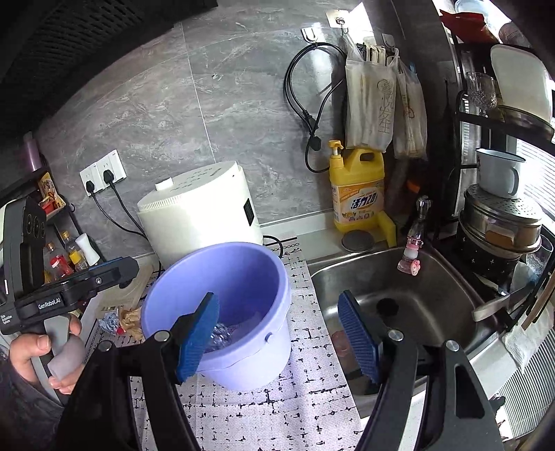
1. What's nearer the camera in this picture, the spot at pixel (x=252, y=247) or the spot at pixel (x=259, y=155)?
The spot at pixel (x=252, y=247) is closer to the camera.
2. Tell me the distance between the spot at pixel (x=306, y=277) and the spot at pixel (x=369, y=238). I need it in mm.
~190 millimeters
3. From where this photo was taken, how far away is the sink near (x=433, y=277)? I need it in mm.
Roughly 405 millimeters.
4. Estimate how far from the lens the spot at pixel (x=306, y=277) is. I need it in mm.
The depth is 456 millimeters.
5. What depth would a depth sensor at the camera report for the spot at pixel (x=130, y=86)? I need it in mm.
It's 339 millimeters away.
